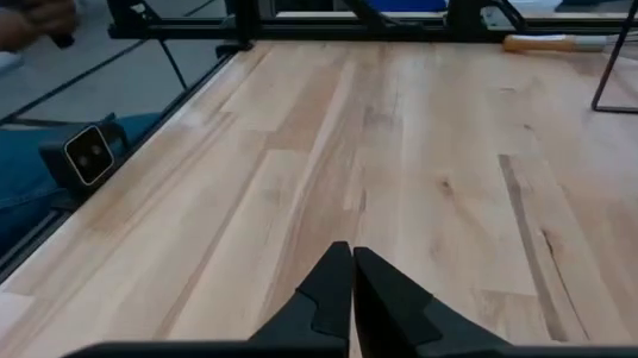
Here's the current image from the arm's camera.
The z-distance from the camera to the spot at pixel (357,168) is 14.3 inches.
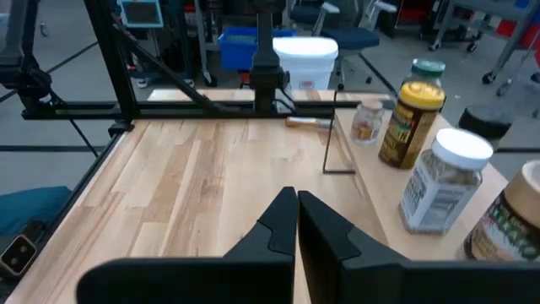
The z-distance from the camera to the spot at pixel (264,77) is 26.5 inches.
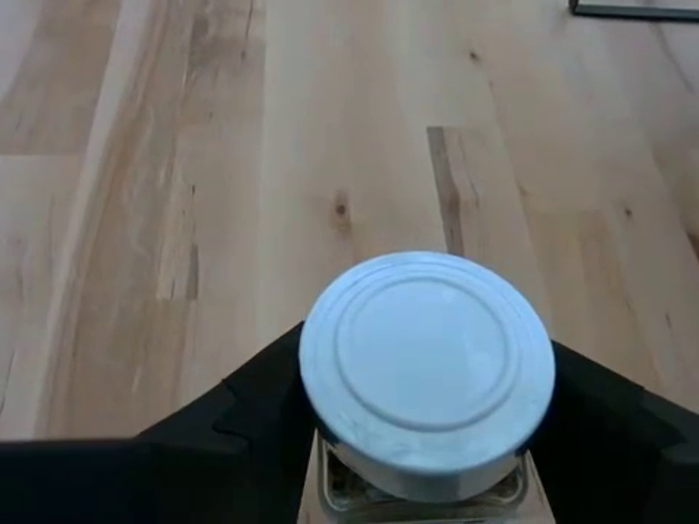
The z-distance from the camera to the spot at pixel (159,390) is 7.6 inches.
